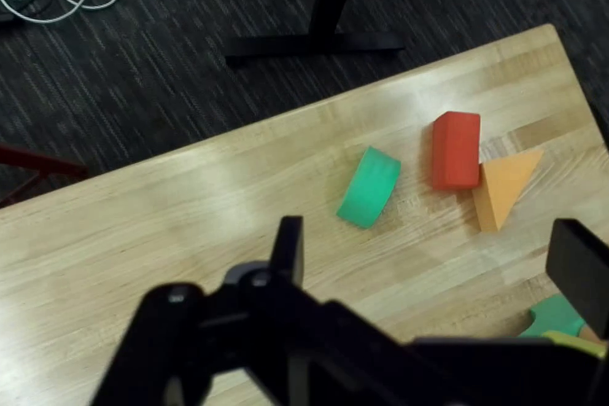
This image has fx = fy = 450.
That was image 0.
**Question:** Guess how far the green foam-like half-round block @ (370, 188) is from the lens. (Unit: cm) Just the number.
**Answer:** 43.6

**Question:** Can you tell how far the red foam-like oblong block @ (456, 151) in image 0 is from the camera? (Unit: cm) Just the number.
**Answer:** 45.4

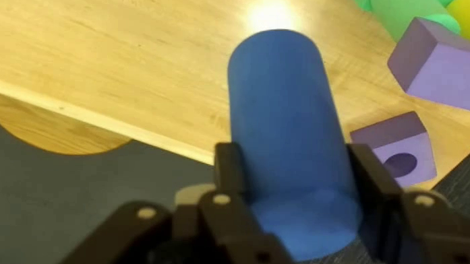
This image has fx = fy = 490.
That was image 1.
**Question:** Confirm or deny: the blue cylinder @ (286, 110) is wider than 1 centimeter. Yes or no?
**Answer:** yes

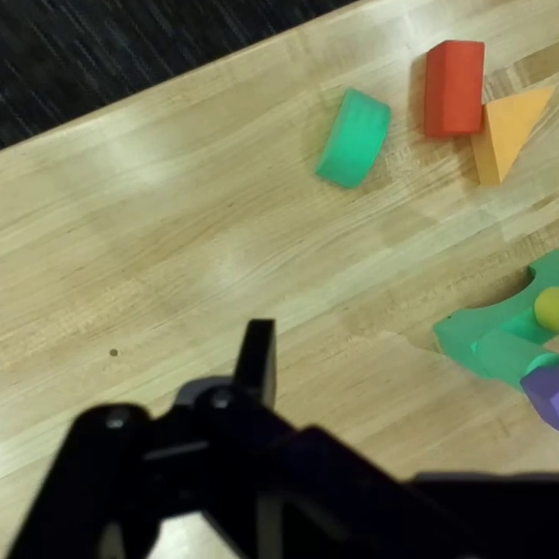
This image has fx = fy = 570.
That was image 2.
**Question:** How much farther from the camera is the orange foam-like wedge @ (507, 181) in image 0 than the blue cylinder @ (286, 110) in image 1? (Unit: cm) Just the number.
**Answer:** 29.8

